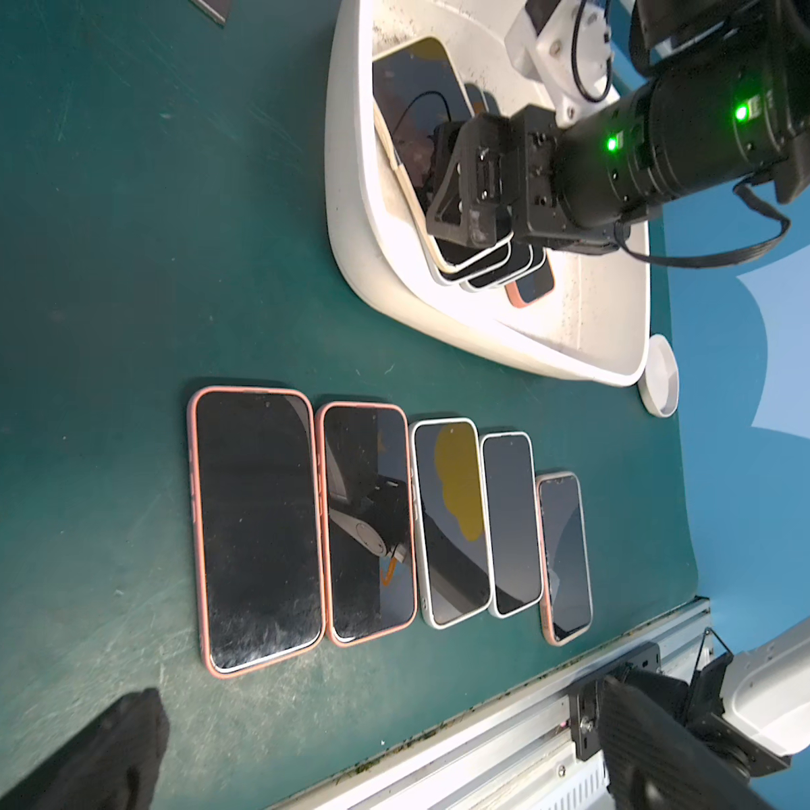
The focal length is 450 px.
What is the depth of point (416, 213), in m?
0.304
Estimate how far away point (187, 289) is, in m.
0.251
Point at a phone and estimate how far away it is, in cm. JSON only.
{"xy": [255, 510], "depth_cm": 26.1}
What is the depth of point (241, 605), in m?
0.252
